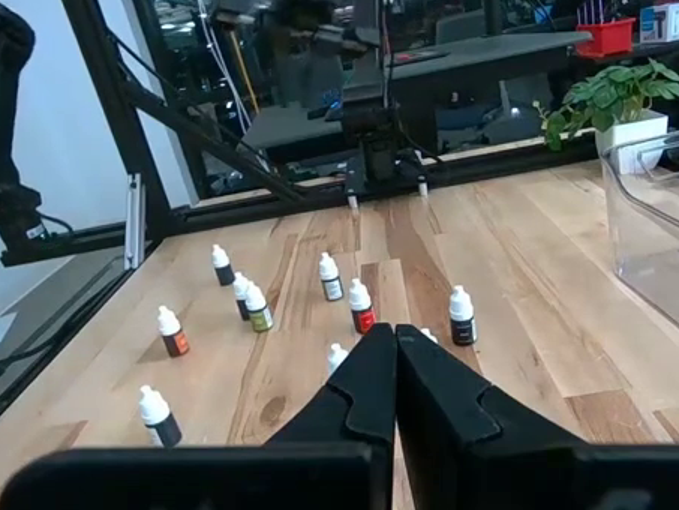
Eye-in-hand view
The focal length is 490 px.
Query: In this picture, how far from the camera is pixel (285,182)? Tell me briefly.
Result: Around 0.769 m.
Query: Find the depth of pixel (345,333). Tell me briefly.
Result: 0.431 m.
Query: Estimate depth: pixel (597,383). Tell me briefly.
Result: It's 0.314 m away.
